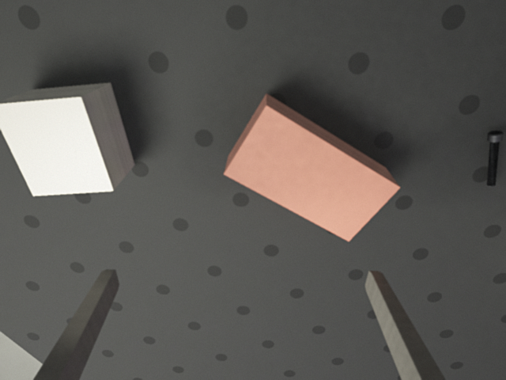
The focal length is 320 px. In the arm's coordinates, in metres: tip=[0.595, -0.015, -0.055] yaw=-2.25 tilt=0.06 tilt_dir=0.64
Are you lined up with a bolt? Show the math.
Bolt: pixel (493, 155)
Going straight down, the gripper lands at: (249, 206)
Error right in the picture: about 0.091 m
Error up in the picture: about 0.029 m
Picture right, in the arm's axes = (cos(yaw), sin(yaw)) = (cos(-2.25), sin(-2.25)) = (-0.628, -0.778)
Picture up, in the arm's axes = (-sin(yaw), cos(yaw)) = (0.778, -0.628)
Move = error right * picture right + error up * picture up = 0.091 * (-0.628, -0.778) + 0.029 * (0.778, -0.628) = (-0.035, -0.089) m
New position = tip + move = (0.595, -0.015) + (-0.035, -0.089) = (0.560, -0.104) m
Length of the move = sqrt((-0.035)^2 + (-0.089)^2) = 0.096 m
Lined up (within 0.02 m)? 0.096 >= 0.02, so no
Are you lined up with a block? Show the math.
Block: pixel (308, 170)
Going straight down, the gripper lands at: (249, 206)
Error right in the picture: about 0.021 m
Error up in the picture: about 0.026 m
Picture right, in the arm's axes = (cos(yaw), sin(yaw)) = (cos(-2.25), sin(-2.25)) = (-0.628, -0.778)
Picture up, in the arm's axes = (-sin(yaw), cos(yaw)) = (0.778, -0.628)
Move = error right * picture right + error up * picture up = 0.021 * (-0.628, -0.778) + 0.026 * (0.778, -0.628) = (0.007, -0.033) m
New position = tip + move = (0.595, -0.015) + (0.007, -0.033) = (0.602, -0.048) m
Length of the move = sqrt(0.007^2 + (-0.033)^2) = 0.034 m
Lined up (within 0.02 m)? 0.034 >= 0.02, so no
